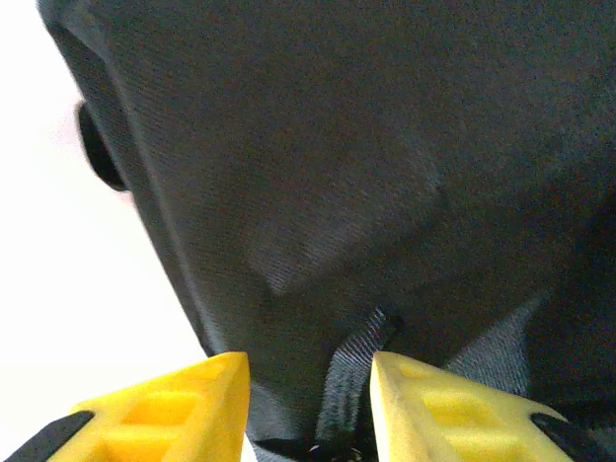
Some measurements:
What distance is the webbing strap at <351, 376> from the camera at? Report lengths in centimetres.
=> 10.3 cm
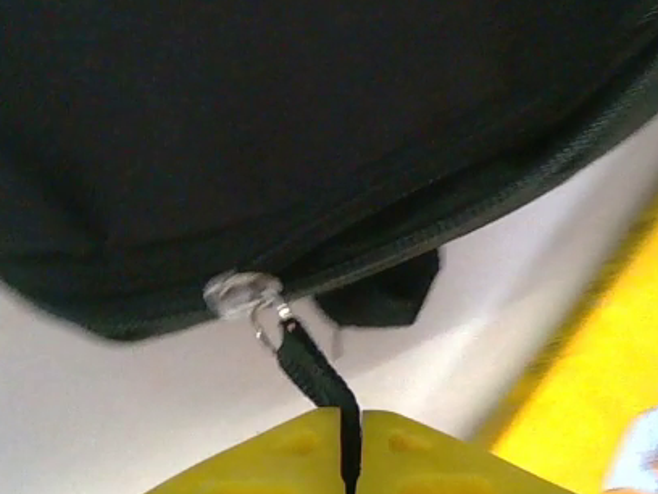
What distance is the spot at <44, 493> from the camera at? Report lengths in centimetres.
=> 20.7 cm
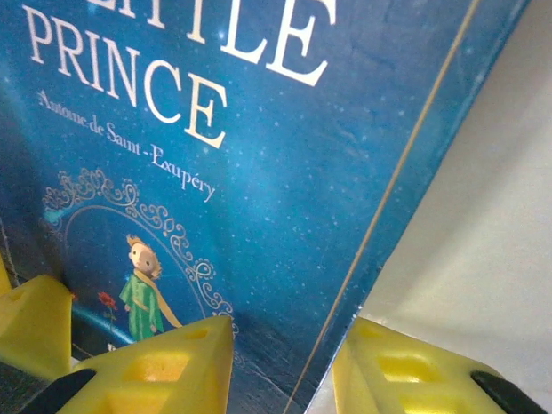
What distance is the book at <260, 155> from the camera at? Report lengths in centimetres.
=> 7.1 cm
